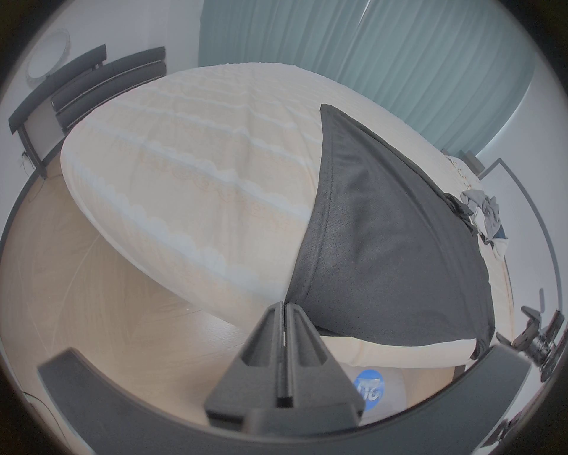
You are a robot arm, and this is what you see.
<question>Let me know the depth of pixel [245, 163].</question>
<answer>about 15.7 cm</answer>
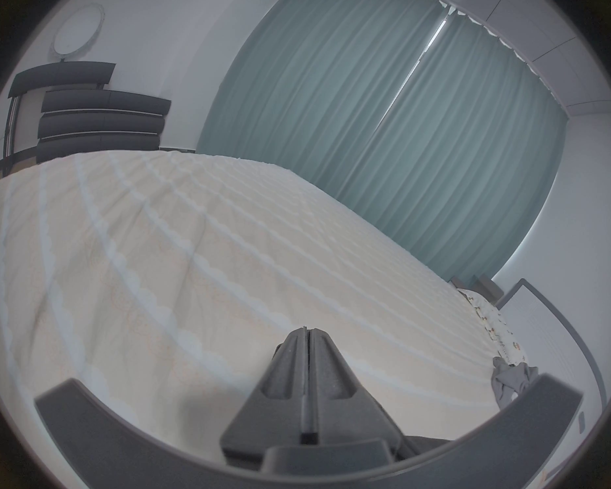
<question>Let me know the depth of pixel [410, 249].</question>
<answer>about 126.3 cm</answer>
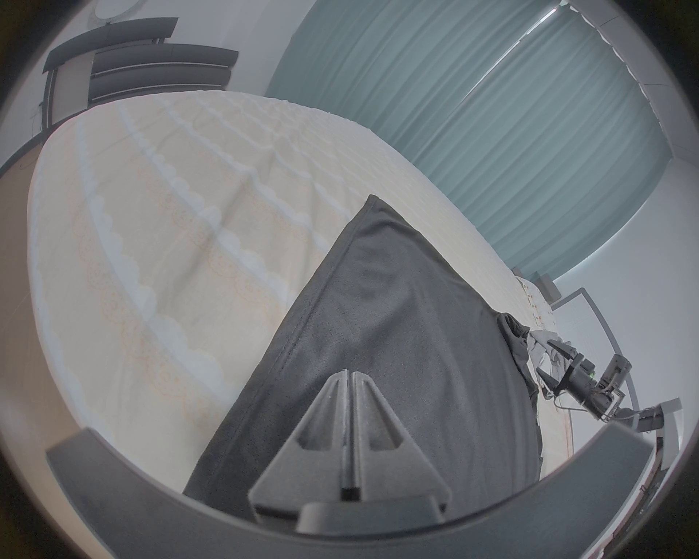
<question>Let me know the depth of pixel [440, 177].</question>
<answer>about 126.6 cm</answer>
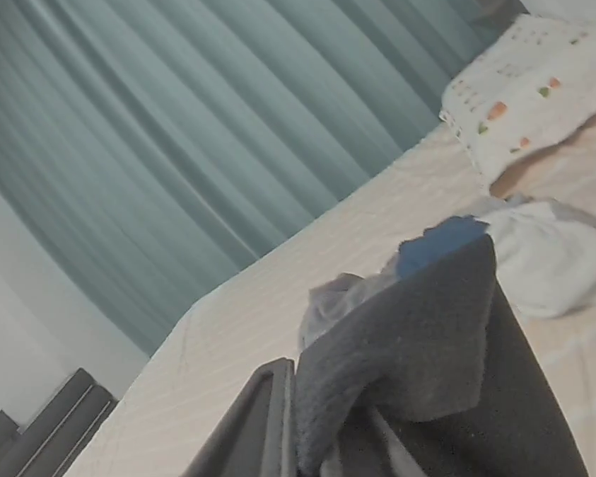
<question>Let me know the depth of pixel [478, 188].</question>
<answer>about 68.3 cm</answer>
